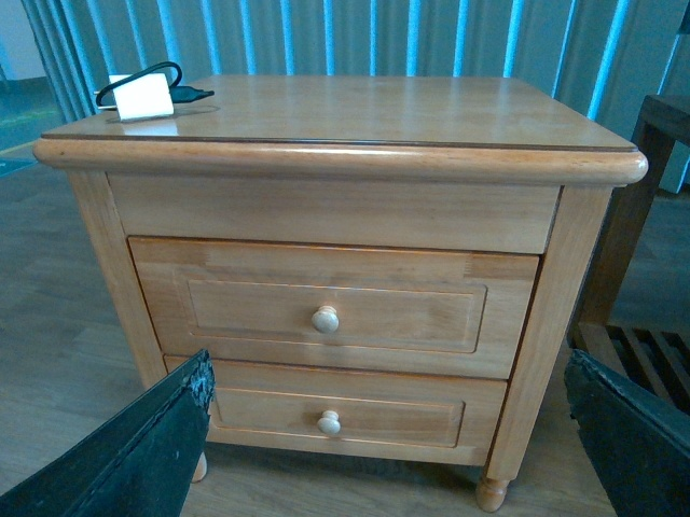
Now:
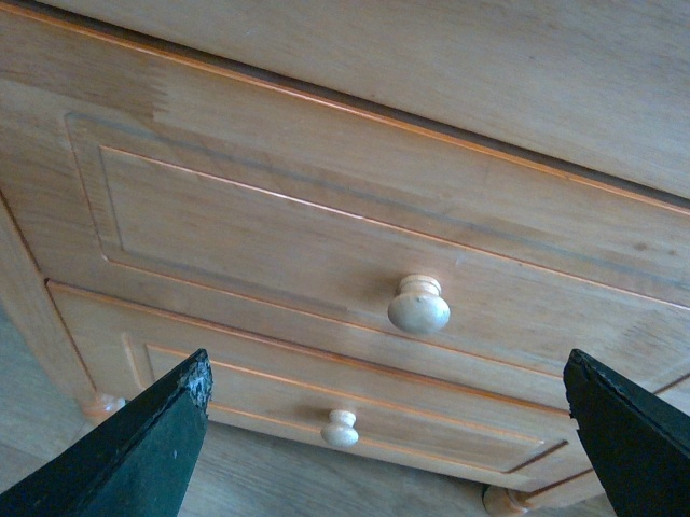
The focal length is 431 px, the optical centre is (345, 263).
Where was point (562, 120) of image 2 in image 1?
[337, 232]
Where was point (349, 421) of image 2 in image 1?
[334, 416]
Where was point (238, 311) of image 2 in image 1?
[254, 349]
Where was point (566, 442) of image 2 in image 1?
[464, 402]
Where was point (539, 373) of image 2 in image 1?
[410, 350]
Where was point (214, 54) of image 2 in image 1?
[223, 238]
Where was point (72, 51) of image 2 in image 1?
[177, 248]
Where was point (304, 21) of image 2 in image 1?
[247, 223]
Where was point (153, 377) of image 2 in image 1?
[220, 418]
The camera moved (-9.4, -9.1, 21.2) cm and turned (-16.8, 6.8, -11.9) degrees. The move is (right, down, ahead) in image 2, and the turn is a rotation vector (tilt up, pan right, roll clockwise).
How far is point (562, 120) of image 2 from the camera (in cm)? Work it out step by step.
Same point in image 1: (337, 232)
Lens distortion: small
With the camera's turn undone = (337, 232) rotated by (16.8, -6.8, 11.9) degrees = (304, 92)
Shift in x = 304 − 562 = -258 px
Pixels from centre = 304 − 345 = -41 px
Depth = (focal length × move right − pixels from centre × move ahead) / shift = (431 × (-9.4) − (-41) × 21.2) / (-258) = (-4051.4 − (-869.2)) / (-258) = -3182.2 / (-258) = 12.3 cm
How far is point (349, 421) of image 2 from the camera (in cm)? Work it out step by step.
Same point in image 1: (334, 416)
Lens distortion: small
With the camera's turn undone = (334, 416) rotated by (16.8, -6.8, 11.9) degrees = (267, 275)
Shift in y = 275 − 421 = -146 px
Pixels from centre = 275 − 263 = 12 px
Depth = (focal length × move down − pixels from centre × move ahead) / shift = (431 × (-9.1) − 12 × 21.2) / (-146) = (-3922.1 − 254.4) / (-146) = -4176.5 / (-146) = 28.6 cm
